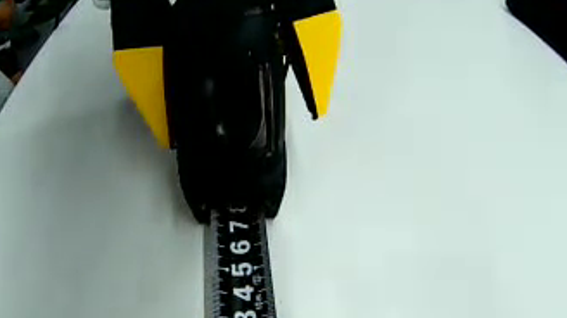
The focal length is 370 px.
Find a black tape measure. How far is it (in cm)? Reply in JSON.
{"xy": [241, 289], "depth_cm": 13.4}
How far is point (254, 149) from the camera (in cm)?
14.5
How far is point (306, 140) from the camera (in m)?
0.204
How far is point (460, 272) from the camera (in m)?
0.145
